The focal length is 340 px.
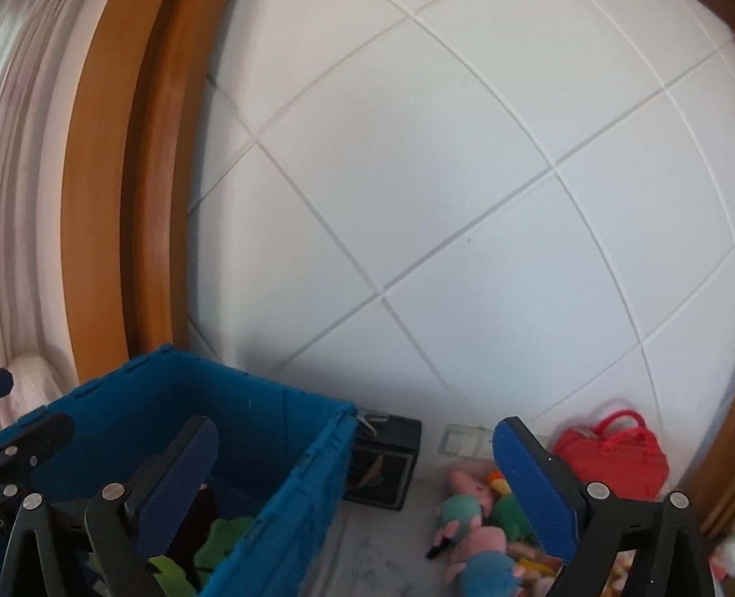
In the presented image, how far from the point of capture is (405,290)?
613mm

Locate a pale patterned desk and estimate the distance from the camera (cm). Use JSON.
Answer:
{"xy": [379, 548], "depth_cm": 49.9}

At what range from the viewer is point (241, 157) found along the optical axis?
602 millimetres

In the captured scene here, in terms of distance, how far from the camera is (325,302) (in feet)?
2.106

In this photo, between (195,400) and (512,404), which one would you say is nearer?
(195,400)

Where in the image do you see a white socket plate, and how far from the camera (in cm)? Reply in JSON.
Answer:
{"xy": [458, 440], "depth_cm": 65.3}

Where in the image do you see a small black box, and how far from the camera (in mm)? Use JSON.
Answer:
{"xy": [384, 471], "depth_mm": 565}

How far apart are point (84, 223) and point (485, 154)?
32.62 inches

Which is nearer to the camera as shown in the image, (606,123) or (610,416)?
(606,123)

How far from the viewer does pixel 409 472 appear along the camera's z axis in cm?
56.3

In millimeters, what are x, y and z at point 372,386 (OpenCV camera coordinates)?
(10, 177, 665)

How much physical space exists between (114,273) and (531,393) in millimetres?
898

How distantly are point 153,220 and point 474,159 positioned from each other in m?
0.619

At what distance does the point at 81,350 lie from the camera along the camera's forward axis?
60.9cm

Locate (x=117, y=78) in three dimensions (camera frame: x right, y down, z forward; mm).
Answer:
(-515, -479, 440)

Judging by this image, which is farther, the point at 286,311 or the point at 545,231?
the point at 286,311

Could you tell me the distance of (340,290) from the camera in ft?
2.072

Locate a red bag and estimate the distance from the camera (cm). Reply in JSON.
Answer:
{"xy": [616, 455], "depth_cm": 47.1}

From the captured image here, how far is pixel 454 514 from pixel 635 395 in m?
0.501

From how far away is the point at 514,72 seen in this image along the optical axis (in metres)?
0.484

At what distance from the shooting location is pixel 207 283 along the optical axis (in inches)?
26.54
